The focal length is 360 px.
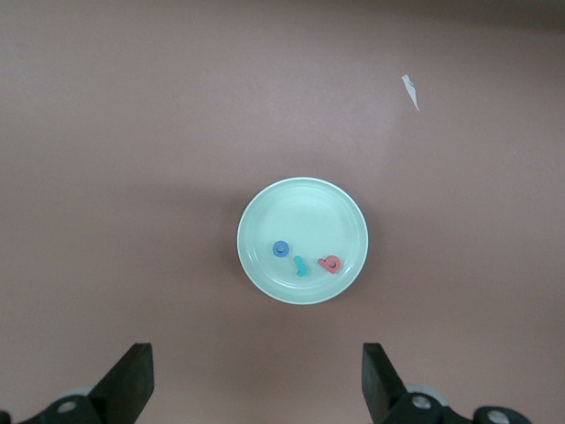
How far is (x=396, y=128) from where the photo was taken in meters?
0.53

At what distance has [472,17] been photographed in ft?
1.63

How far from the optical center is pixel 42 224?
0.57 metres

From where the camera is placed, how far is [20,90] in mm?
531

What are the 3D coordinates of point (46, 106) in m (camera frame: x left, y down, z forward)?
(0.359, -0.160, 0.534)

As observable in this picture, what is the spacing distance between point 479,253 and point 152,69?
573 mm

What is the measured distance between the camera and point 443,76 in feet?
1.68

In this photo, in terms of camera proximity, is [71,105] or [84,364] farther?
[84,364]

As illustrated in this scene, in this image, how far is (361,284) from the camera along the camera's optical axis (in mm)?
569

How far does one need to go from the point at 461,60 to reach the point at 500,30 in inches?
2.52

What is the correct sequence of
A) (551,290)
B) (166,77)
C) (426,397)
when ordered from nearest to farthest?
1. (426,397)
2. (166,77)
3. (551,290)

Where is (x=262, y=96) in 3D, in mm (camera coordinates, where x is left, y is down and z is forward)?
(30, -170, 524)

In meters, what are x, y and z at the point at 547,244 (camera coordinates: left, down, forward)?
(-0.413, 0.052, 0.550)

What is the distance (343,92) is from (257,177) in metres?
0.18

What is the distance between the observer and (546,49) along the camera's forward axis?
501mm

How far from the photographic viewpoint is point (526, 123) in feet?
1.70

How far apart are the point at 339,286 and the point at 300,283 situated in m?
0.06

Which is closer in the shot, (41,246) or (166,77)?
(166,77)

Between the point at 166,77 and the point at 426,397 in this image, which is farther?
the point at 166,77

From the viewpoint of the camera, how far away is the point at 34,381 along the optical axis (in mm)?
617

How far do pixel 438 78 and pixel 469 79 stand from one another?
1.75 inches

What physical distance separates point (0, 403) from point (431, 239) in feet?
2.63

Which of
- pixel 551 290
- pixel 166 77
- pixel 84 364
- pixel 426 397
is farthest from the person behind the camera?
pixel 84 364
